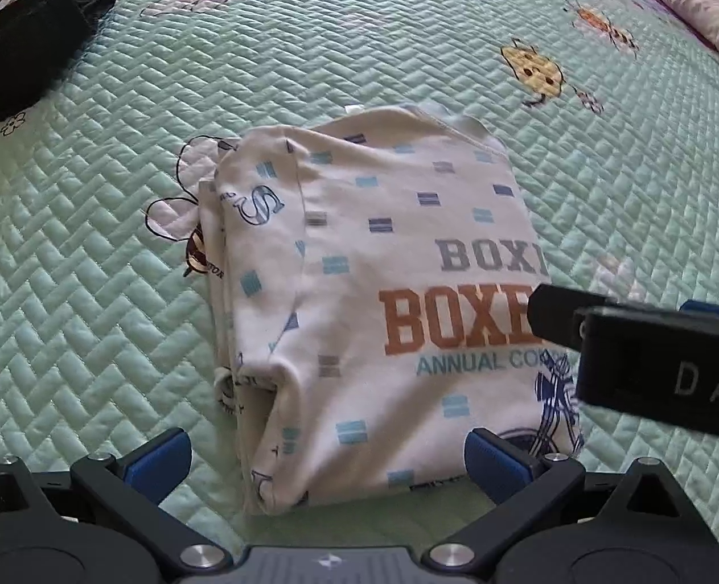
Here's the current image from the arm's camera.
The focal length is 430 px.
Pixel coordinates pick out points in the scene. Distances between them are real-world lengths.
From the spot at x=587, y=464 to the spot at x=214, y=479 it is 198 mm.
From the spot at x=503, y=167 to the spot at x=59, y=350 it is 301 mm.
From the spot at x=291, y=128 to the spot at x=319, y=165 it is 35 mm.
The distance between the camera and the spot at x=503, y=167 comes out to 265 mm.
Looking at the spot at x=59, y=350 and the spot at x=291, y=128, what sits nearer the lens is the spot at x=59, y=350.
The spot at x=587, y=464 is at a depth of 198 mm.
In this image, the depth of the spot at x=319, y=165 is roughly 243 mm.
